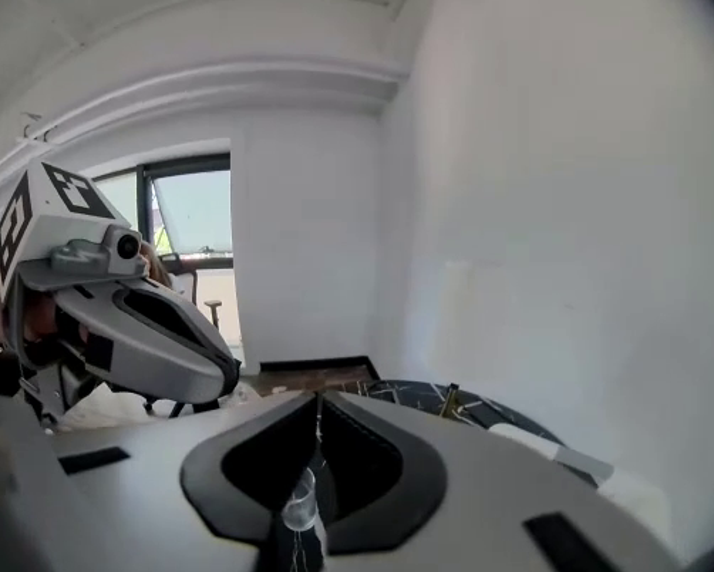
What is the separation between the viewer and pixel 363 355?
1.852 m

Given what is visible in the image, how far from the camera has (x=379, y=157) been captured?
144.0cm

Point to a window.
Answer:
(189, 255)

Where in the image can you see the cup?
(297,502)

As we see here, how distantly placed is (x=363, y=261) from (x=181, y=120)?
167.8 centimetres

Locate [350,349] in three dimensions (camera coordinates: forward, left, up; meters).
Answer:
(1.800, 0.048, -0.542)

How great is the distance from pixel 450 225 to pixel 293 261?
1051mm

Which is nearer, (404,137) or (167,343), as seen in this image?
(167,343)

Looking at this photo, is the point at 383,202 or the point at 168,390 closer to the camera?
the point at 168,390

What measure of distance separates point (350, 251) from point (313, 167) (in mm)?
647

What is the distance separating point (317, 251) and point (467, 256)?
3.365 feet

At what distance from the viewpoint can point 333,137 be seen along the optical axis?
1.317m

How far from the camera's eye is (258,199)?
1303 mm

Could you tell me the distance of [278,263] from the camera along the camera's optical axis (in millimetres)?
1456

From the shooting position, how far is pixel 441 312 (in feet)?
1.088

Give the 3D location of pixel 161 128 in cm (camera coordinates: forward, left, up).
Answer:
(92.4, 130.5, 111.5)

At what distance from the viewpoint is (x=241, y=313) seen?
1.468m

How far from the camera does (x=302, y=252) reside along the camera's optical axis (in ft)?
4.859

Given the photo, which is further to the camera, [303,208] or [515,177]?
[303,208]
